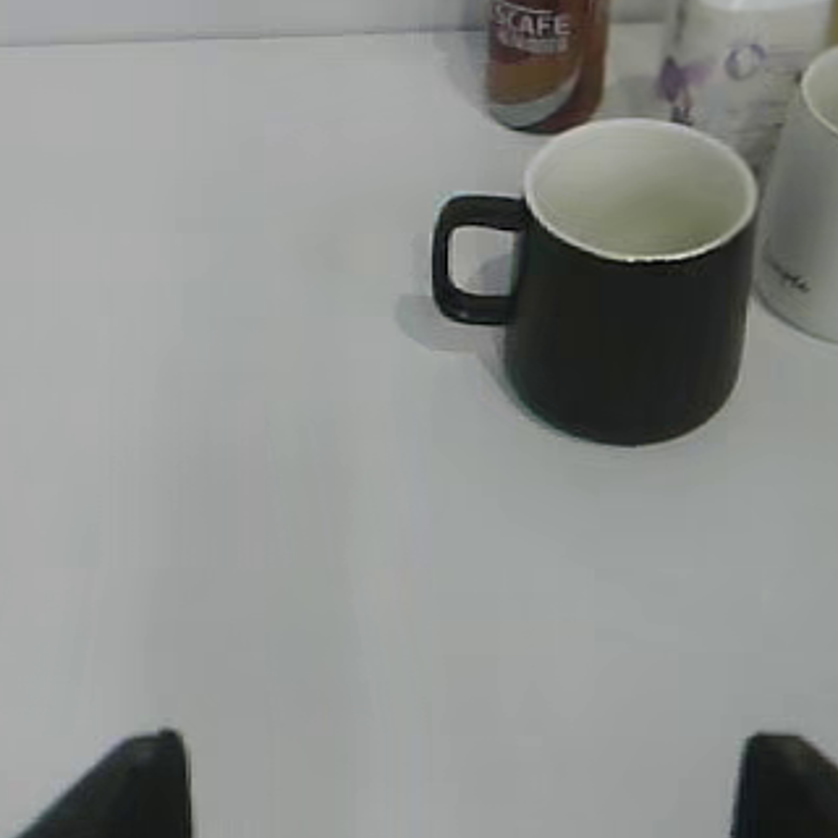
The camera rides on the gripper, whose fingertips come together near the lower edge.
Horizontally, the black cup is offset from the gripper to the right.
